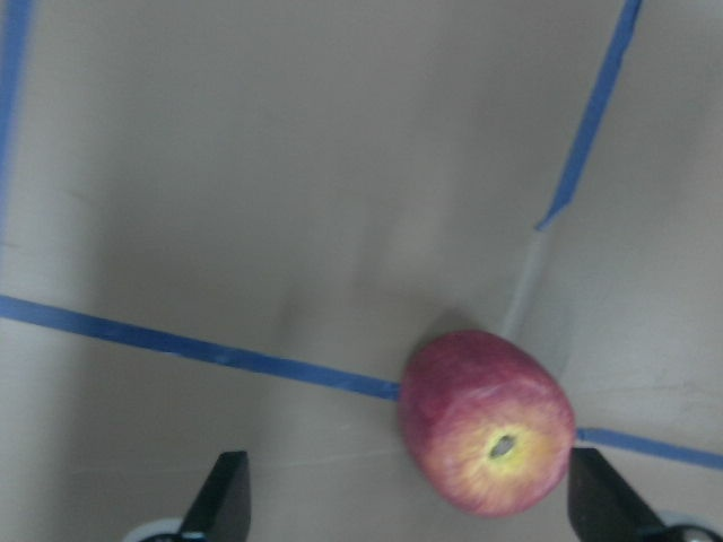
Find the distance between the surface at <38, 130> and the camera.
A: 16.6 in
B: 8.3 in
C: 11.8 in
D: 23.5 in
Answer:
B: 8.3 in
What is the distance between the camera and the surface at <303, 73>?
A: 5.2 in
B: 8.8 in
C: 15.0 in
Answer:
B: 8.8 in
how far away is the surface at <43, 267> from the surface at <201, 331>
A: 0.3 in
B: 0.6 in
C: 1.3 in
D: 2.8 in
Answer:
D: 2.8 in
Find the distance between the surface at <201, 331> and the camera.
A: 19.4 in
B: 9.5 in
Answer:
B: 9.5 in
